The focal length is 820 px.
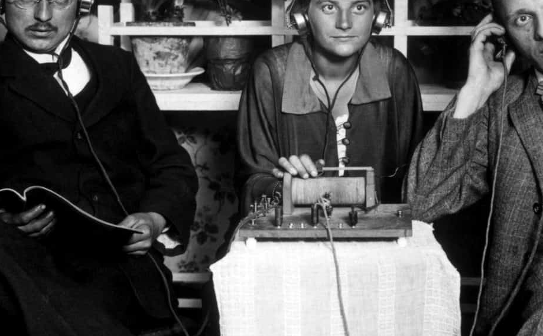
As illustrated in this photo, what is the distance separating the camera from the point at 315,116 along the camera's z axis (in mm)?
2782

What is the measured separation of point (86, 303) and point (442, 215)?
1041 mm

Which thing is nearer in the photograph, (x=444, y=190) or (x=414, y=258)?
(x=414, y=258)

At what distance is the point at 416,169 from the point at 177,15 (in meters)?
1.32

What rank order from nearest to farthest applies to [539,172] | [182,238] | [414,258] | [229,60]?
[414,258] → [539,172] → [182,238] → [229,60]

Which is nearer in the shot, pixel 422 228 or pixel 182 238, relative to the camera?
pixel 422 228

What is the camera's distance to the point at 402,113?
2831mm

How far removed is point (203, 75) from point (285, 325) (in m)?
2.03

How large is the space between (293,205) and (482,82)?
0.77 meters

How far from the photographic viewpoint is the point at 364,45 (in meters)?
2.77

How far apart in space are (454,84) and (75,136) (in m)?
1.47

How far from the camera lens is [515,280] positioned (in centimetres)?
234

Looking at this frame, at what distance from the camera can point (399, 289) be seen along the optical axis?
1798 millimetres

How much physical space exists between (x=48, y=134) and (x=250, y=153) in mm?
652

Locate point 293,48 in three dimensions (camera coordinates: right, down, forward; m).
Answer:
(0.08, -0.41, 2.82)

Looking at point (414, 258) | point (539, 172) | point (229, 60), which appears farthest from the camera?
point (229, 60)

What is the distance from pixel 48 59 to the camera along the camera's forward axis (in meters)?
2.70

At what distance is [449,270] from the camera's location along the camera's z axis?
1.80 m

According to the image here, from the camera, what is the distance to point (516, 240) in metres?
2.34

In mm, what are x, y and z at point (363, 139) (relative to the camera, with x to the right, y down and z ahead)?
(316, -99, 2795)

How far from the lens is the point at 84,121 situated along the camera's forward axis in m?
2.65

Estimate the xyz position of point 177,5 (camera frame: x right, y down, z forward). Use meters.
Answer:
(-0.38, -0.65, 3.28)

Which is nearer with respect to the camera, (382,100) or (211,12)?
(382,100)
